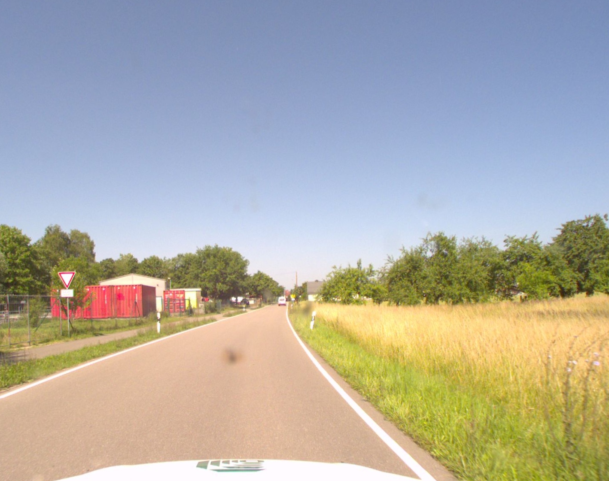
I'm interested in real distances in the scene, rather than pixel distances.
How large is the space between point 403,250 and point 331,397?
42.3 meters

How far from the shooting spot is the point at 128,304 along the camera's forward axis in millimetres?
30516

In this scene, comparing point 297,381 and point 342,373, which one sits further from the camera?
point 342,373

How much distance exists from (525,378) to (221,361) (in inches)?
246

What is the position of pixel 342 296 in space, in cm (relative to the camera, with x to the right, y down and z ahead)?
(346, 547, 4165)

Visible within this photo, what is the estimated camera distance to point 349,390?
6.92m

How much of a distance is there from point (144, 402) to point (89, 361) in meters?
5.09

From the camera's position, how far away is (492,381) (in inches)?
275

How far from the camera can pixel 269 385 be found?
23.3ft

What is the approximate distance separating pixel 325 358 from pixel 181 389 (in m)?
4.59

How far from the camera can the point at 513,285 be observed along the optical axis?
48595mm

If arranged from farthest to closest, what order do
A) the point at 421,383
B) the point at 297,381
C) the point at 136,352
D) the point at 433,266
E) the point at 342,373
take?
the point at 433,266 > the point at 136,352 > the point at 342,373 > the point at 297,381 > the point at 421,383

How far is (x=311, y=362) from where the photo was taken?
10.0 metres

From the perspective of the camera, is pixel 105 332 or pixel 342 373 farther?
pixel 105 332

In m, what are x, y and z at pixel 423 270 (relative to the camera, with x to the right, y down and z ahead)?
(10.75, 3.04, 41.90)

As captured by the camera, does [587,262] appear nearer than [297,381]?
No

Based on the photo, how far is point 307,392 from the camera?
6.63 metres

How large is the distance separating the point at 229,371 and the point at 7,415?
4.46 m

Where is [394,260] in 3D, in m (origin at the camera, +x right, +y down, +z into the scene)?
(8.77, 2.26, 45.22)

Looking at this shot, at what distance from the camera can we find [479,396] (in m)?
6.77

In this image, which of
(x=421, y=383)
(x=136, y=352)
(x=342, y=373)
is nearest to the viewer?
(x=421, y=383)

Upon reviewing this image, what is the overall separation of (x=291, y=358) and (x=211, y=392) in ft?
14.5

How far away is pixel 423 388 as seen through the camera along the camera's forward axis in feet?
21.1
